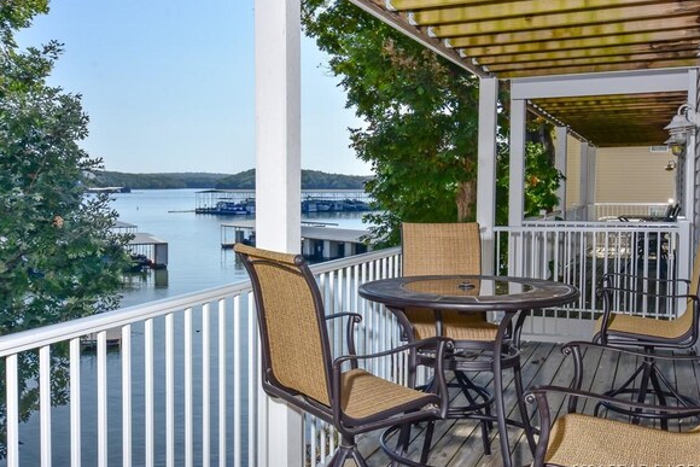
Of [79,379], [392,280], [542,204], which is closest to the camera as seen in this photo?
[79,379]

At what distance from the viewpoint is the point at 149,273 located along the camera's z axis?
2001 cm

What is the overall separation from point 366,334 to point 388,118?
6854 millimetres

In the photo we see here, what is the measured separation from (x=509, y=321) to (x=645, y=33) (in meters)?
2.83

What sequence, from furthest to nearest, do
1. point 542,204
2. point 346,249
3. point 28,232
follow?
point 346,249, point 28,232, point 542,204

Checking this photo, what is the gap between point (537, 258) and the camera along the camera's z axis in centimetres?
661

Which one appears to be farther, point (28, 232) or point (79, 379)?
point (28, 232)

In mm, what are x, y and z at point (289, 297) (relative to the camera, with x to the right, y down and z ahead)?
(-205, 215, 2265)

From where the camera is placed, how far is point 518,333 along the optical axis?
3.50 meters

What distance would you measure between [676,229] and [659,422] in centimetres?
226

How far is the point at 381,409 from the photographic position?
7.61ft

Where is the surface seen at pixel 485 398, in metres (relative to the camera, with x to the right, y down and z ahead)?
(0.77, 0.94, 3.82)

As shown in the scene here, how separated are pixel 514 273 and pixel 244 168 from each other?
18650mm

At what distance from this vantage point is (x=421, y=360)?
137 inches

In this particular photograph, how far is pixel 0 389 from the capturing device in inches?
474

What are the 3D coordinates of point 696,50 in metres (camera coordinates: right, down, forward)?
(2.79, -1.48, 5.36)

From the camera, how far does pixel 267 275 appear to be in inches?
92.9

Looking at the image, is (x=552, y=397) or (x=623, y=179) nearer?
(x=552, y=397)

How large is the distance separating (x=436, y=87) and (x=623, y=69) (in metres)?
4.05

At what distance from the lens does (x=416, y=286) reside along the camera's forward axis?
3438mm

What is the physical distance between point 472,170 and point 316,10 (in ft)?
14.3

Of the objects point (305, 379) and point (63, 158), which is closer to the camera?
point (305, 379)

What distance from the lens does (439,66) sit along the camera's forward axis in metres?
10.2
